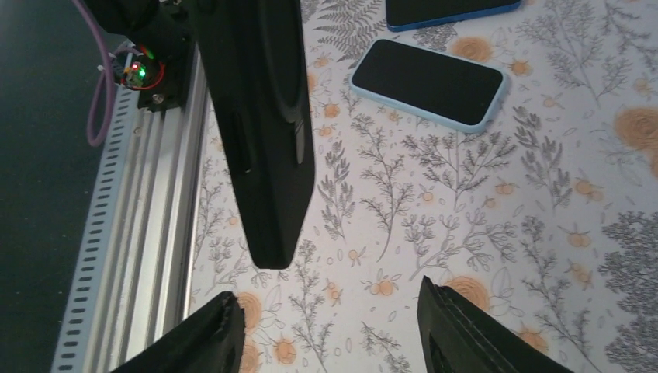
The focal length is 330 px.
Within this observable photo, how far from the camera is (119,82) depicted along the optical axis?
0.463m

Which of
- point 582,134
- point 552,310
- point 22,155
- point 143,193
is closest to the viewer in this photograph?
point 552,310

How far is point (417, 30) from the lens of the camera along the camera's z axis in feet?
1.270

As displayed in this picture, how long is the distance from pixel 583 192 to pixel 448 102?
0.142m

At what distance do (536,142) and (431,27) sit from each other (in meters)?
0.179

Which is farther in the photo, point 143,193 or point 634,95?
point 143,193

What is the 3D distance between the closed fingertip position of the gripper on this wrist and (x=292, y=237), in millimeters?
33

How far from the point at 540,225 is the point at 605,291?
0.065 m

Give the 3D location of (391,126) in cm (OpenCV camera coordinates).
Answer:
(6.4, -6.6, 35.1)

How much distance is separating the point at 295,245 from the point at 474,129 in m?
0.260

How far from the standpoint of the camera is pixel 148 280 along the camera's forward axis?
0.356m

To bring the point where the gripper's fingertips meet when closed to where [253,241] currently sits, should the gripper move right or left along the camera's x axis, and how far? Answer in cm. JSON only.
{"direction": "left", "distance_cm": 2.8}

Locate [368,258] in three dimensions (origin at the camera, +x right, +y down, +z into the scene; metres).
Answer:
(0.036, 0.064, 0.309)

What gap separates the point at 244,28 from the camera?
0.260ft

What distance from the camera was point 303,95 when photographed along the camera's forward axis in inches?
4.88

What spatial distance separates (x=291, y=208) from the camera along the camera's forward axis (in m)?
0.118

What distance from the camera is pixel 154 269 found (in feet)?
1.176

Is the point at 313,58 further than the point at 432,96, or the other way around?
the point at 313,58

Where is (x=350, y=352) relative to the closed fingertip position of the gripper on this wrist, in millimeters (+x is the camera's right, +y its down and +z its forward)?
(15, 106, 190)

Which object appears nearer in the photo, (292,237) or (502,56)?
(292,237)

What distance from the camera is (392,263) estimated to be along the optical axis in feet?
0.993

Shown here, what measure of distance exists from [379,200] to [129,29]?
355mm

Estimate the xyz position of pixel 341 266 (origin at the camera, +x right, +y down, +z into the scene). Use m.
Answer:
(0.011, 0.072, 0.313)

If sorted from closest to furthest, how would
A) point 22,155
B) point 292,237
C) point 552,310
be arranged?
1. point 292,237
2. point 552,310
3. point 22,155

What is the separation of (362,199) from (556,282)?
0.176 meters

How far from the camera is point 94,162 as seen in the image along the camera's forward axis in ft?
1.429

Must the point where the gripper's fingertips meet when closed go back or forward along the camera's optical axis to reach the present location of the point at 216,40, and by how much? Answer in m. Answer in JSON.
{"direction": "back", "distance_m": 0.017}
